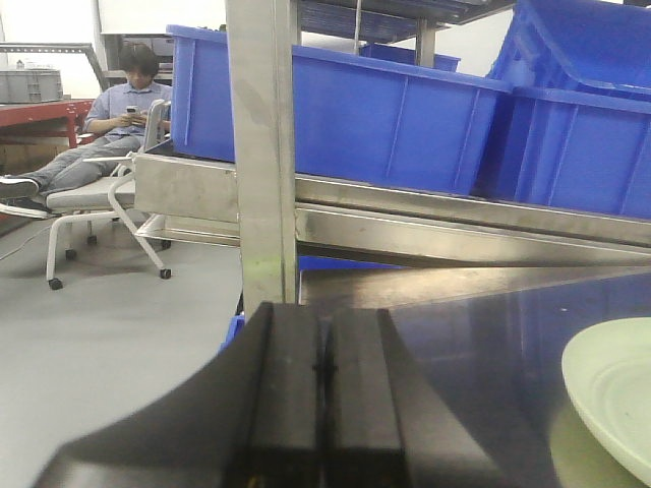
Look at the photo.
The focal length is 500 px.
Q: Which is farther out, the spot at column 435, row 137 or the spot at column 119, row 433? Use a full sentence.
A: In terms of distance to the camera, between the spot at column 435, row 137 and the spot at column 119, row 433 the larger belongs to the spot at column 435, row 137.
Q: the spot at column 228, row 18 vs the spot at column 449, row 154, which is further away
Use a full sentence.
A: Of the spot at column 228, row 18 and the spot at column 449, row 154, the more distant from the viewpoint is the spot at column 449, row 154.
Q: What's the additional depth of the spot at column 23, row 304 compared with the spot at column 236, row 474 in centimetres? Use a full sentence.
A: Subtracting the depth of the spot at column 236, row 474 from that of the spot at column 23, row 304 gives 214.2 cm.
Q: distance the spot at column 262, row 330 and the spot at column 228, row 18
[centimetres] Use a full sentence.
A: Going straight from the spot at column 262, row 330 to the spot at column 228, row 18 covers 45.8 cm.
